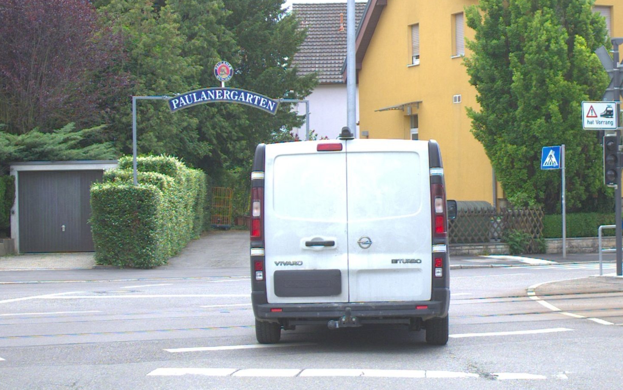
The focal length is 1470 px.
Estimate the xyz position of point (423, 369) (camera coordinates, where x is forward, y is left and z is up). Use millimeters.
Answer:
(12370, -946, -1459)

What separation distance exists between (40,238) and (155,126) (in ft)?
26.0

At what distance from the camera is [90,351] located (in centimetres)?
1362

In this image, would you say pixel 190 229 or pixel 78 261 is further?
pixel 190 229

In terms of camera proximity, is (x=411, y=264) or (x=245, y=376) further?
(x=411, y=264)

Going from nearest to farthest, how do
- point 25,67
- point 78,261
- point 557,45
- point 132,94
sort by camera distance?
point 78,261 → point 557,45 → point 25,67 → point 132,94

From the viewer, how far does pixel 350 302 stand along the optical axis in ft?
42.6

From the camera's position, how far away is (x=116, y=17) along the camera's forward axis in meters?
44.8

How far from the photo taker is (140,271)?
111 feet

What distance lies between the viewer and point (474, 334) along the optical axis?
15.3 metres

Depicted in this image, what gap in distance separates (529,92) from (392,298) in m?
27.6

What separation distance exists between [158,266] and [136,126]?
13.5 metres

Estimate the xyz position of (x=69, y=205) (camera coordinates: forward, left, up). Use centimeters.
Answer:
(3936, 647, -27)

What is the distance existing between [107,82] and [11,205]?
7.38 meters

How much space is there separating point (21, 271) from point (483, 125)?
16.1 metres

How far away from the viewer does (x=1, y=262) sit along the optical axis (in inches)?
1409

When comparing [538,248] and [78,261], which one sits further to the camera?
[538,248]

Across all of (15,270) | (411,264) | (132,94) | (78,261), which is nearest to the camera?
(411,264)

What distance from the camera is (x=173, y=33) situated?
47.0m

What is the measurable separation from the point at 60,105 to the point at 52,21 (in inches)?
117

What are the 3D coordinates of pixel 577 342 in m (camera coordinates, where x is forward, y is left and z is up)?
(14.55, -2.65, -1.45)

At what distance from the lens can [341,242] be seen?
13.0 meters

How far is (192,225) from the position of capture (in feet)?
130
